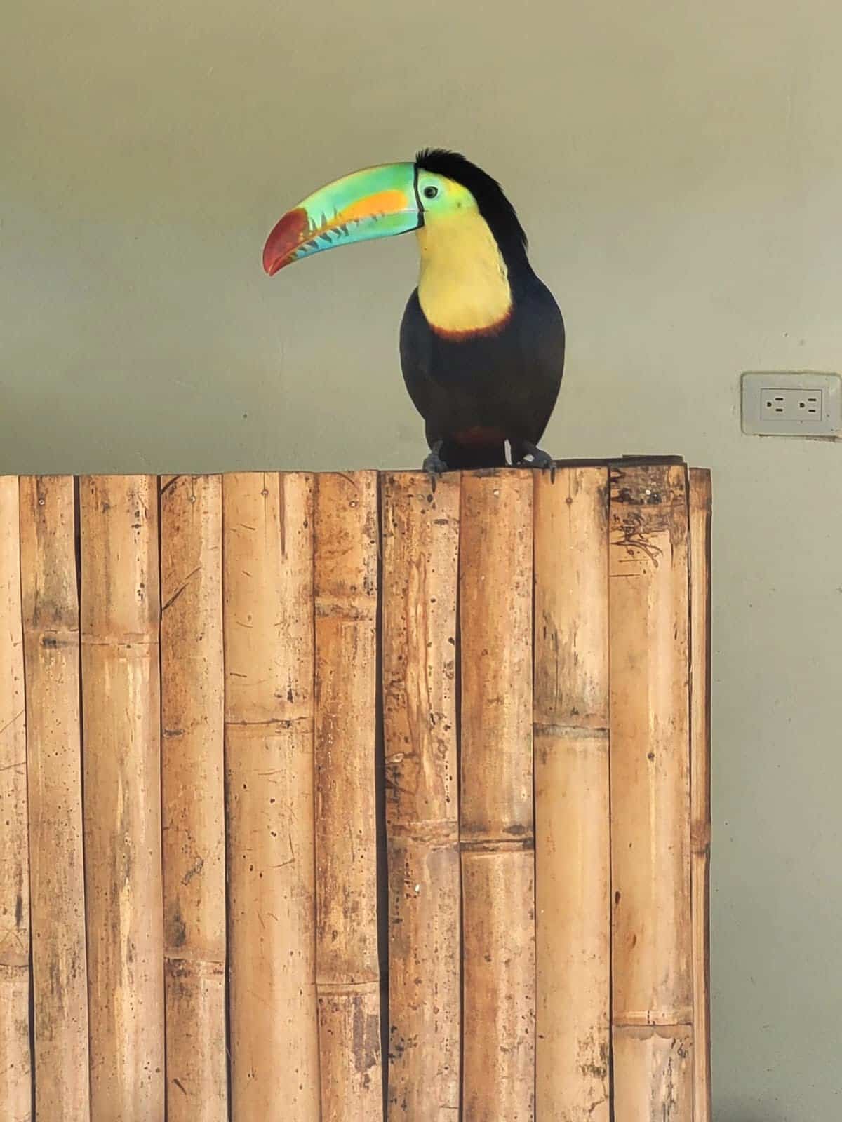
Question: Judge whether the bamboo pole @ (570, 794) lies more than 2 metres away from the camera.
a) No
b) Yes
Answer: a

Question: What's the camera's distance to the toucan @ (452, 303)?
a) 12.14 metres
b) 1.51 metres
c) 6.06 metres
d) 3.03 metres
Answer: b

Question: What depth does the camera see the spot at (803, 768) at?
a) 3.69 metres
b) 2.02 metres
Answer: b

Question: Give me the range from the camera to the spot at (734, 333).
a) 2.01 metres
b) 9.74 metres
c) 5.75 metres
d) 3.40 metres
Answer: a

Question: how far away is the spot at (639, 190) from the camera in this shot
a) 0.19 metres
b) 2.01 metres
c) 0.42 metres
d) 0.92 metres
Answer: b

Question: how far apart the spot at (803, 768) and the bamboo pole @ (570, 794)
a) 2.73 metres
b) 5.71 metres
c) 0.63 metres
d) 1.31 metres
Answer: c

